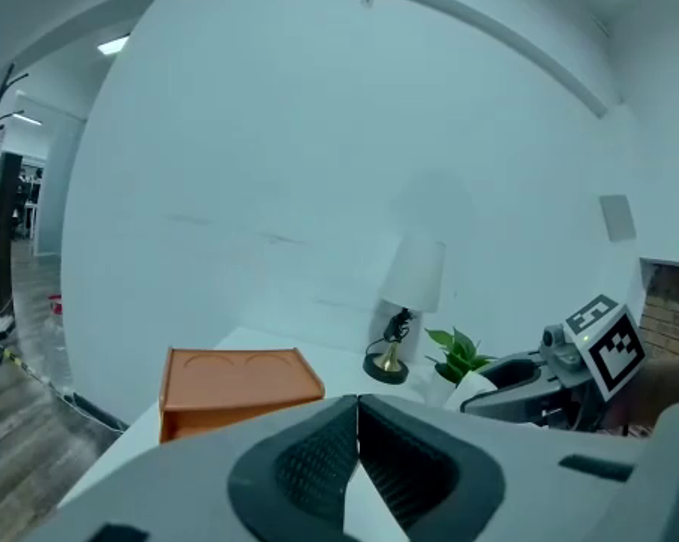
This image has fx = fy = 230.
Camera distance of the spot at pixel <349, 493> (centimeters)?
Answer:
22.6 centimeters or so.
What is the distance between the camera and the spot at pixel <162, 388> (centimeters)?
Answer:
The spot at pixel <162, 388> sits about 24.4 centimeters away.
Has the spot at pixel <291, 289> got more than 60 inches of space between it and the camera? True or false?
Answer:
False.
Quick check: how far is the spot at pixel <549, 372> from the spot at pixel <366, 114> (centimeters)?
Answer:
Somewhere around 75.4 centimeters.
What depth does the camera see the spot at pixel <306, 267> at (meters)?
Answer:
The camera is 0.663 meters from the spot at pixel <306, 267>.
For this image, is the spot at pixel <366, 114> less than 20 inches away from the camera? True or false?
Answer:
False.
